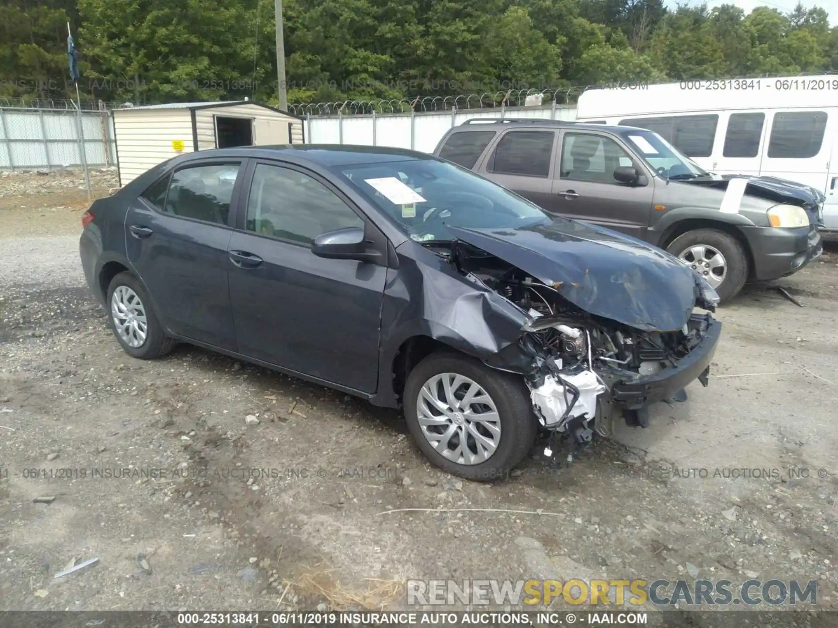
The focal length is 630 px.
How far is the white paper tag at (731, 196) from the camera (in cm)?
624.2
